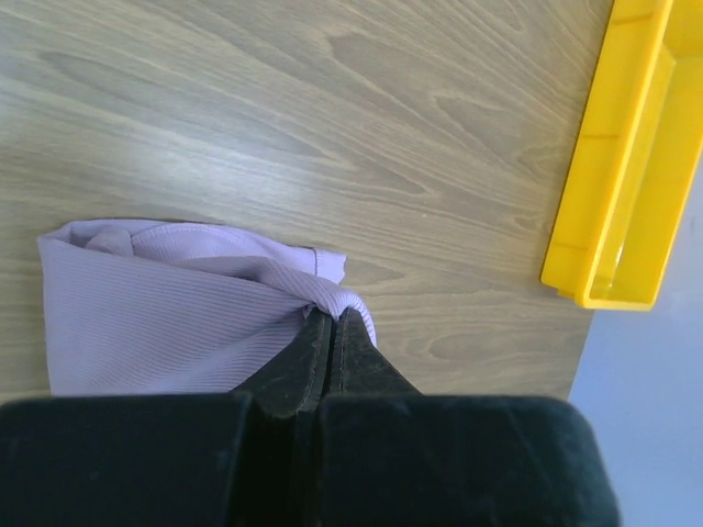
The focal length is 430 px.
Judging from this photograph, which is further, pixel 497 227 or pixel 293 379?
pixel 497 227

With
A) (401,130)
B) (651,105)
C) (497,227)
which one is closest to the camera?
(401,130)

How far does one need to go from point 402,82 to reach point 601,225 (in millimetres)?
276

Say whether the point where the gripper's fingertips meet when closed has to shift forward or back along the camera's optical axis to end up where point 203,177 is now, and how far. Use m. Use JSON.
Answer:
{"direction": "forward", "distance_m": 0.095}

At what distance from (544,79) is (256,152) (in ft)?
1.053

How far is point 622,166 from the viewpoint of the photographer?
439mm

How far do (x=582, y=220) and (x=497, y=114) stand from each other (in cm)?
16.8

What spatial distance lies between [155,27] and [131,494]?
24.3 cm

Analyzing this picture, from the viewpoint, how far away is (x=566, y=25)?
0.428 metres

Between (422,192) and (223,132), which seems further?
(422,192)

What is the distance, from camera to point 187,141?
0.769 feet

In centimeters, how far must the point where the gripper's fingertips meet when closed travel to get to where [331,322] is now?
2.4

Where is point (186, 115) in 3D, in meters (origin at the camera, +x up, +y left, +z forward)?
(0.083, 0.091, 0.231)

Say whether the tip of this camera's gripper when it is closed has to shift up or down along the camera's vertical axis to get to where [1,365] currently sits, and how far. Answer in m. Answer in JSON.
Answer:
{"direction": "down", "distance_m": 0.030}

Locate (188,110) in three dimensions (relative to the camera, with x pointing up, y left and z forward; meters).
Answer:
(0.086, 0.090, 0.231)

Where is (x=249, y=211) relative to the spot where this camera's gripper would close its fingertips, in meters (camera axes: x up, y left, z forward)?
(0.052, 0.059, 0.117)

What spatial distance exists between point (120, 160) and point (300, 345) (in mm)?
171

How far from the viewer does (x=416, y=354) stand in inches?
15.78

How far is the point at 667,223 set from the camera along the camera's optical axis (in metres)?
0.598

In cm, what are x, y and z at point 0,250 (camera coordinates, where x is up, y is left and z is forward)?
(0.9, 16.3, 19.6)

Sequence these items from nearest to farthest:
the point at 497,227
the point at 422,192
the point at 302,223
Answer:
1. the point at 302,223
2. the point at 422,192
3. the point at 497,227

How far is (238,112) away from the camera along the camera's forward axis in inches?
9.77

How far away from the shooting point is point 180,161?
0.235 metres

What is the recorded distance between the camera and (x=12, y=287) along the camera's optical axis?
0.202 m

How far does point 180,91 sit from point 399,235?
19.1cm

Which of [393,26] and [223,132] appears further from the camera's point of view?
[393,26]

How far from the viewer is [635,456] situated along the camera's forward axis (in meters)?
0.629
